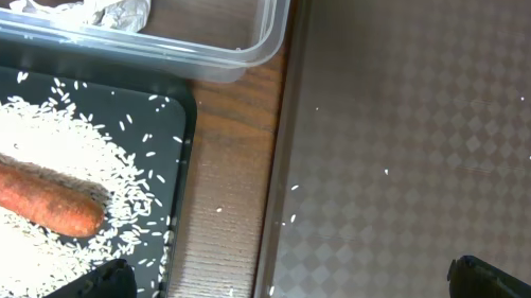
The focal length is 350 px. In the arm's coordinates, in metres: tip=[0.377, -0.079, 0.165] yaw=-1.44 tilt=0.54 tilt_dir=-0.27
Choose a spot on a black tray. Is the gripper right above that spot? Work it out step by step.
Black tray: pixel (123, 85)
Where the gripper would land: (236, 206)
Gap right in the image: about -0.082 m
Gap up in the image: about 0.086 m
Image right, in the arm's axes = (cos(yaw), sin(yaw)) = (cos(-1.44), sin(-1.44)) = (0.130, -0.991)
Image up, in the arm's axes = (-sin(yaw), cos(yaw)) = (0.991, 0.130)
Move = gap right * image right + gap up * image up = -0.082 * (0.130, -0.991) + 0.086 * (0.991, 0.130) = (0.075, 0.092) m
Goal = tip + move = (0.377, -0.079) + (0.075, 0.092) = (0.452, 0.013) m
Length of the move = sqrt(0.075^2 + 0.092^2) = 0.119 m
Lined up (within 0.02 m)? 0.119 >= 0.02, so no
